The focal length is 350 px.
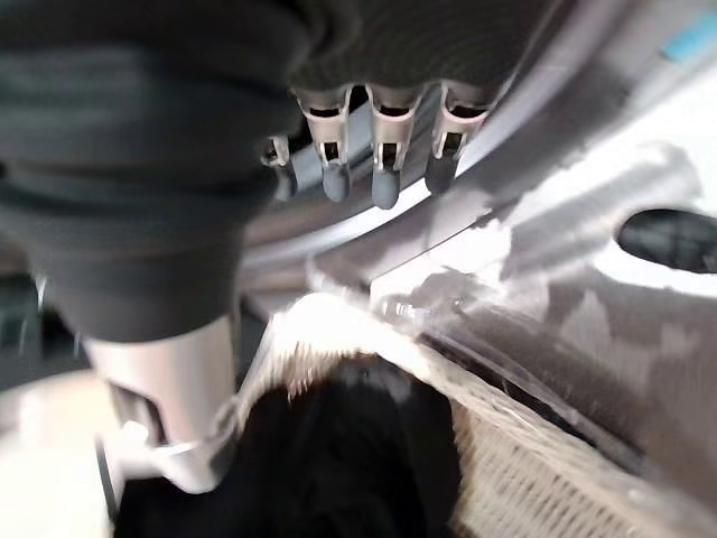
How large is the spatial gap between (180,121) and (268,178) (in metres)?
0.020

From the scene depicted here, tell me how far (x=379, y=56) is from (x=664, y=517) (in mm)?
315

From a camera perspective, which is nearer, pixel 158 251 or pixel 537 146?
pixel 158 251

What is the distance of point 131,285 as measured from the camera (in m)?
0.065

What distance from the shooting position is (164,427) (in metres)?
0.079

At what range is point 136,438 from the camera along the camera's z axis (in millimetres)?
80

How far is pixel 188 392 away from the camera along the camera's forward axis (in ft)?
0.260

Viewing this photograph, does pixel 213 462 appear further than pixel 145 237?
Yes

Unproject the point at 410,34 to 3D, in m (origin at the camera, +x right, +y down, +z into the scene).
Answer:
(0.012, -0.044, 0.062)

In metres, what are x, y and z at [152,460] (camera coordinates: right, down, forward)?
(-0.043, 0.040, 0.082)

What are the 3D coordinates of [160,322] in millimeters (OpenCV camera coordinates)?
(-36, 7, 71)

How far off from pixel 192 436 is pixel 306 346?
23.8cm

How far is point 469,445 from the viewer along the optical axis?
0.268 metres

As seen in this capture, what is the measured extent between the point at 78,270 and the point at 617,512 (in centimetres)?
32.2

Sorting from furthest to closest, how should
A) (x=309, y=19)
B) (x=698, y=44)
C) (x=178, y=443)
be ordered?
1. (x=698, y=44)
2. (x=178, y=443)
3. (x=309, y=19)

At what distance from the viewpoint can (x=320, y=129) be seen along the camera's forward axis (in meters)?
0.144

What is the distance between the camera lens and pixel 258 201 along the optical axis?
67mm

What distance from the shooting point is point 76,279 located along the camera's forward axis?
63mm

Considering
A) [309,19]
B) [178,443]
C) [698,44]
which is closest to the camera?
[309,19]

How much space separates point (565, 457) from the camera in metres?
0.231

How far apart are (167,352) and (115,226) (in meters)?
0.029

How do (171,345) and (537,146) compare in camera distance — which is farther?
(537,146)

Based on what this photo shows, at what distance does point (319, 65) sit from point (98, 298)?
0.195 feet
